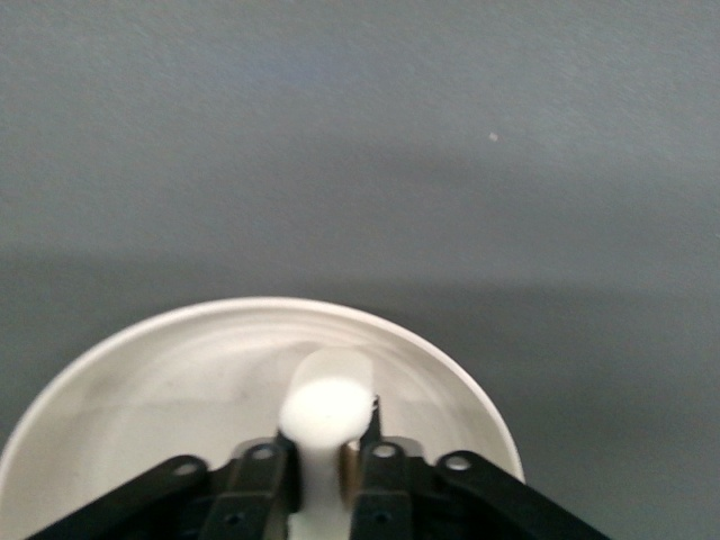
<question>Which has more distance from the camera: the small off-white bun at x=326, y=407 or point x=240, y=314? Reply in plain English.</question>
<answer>point x=240, y=314</answer>
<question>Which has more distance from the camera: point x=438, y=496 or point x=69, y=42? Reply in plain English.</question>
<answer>point x=69, y=42</answer>
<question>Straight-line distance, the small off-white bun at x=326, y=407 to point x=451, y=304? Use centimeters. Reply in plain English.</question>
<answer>Close to 7.4 centimetres.</answer>
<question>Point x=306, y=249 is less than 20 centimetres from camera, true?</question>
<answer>yes</answer>
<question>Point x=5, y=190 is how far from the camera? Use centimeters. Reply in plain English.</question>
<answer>Estimated at 15.7 centimetres.</answer>
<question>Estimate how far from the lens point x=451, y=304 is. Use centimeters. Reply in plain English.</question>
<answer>The camera is 17.9 centimetres from point x=451, y=304.</answer>
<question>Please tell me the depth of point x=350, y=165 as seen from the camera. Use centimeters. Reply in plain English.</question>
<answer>Somewhere near 16.4 centimetres.</answer>
